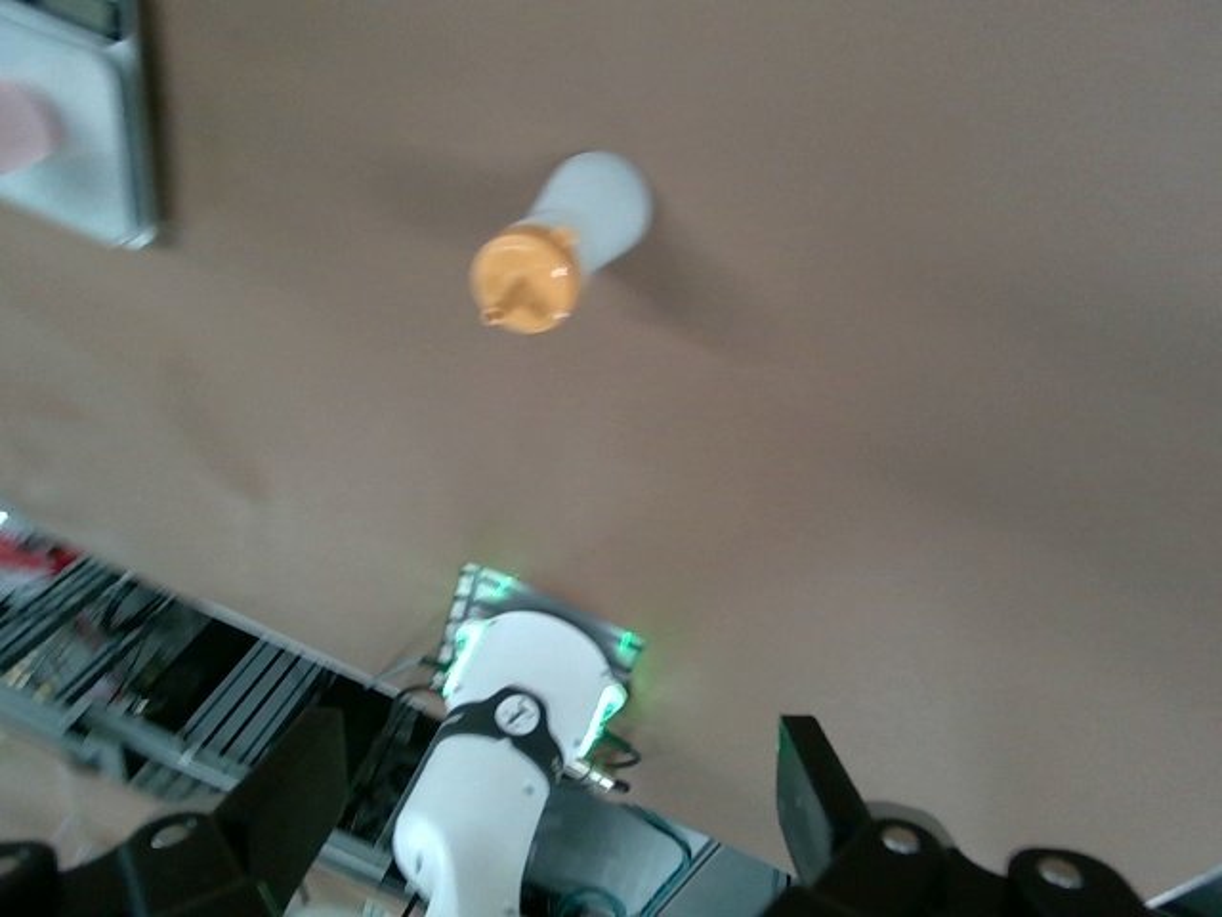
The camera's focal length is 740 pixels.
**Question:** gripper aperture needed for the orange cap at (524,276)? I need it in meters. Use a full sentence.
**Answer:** To fit around the orange cap at (524,276), the fingers should spread 0.056 m.

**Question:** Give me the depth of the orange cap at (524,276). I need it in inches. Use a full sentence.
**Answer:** The orange cap at (524,276) lies at roughly 14.6 in from the camera.

